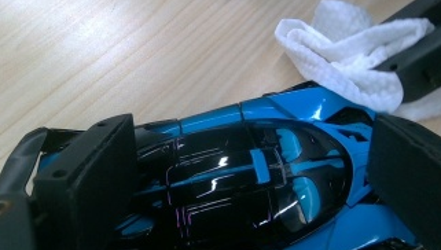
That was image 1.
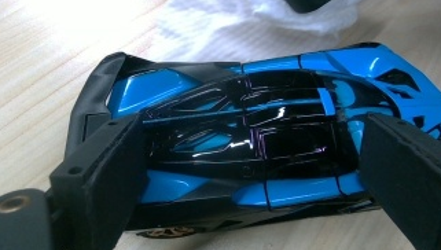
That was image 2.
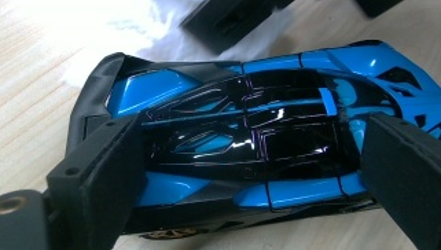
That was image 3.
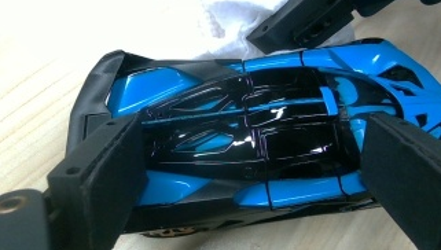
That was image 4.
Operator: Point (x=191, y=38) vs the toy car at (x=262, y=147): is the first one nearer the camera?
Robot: no
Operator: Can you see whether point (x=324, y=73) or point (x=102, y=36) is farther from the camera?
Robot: Point (x=102, y=36) lies farther out.
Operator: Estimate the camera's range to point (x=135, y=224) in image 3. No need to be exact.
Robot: 87 mm or so.
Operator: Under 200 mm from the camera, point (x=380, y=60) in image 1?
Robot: yes
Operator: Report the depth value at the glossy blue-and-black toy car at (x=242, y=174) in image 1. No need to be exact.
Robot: That's 91 mm.
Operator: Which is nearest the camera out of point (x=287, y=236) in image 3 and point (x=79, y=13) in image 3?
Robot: Point (x=287, y=236) in image 3, it seems.
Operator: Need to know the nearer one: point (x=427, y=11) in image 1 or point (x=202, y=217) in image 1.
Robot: Point (x=202, y=217) in image 1 is in front.
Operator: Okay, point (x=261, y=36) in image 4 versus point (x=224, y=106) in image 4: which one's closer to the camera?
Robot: Point (x=224, y=106) in image 4, I think.
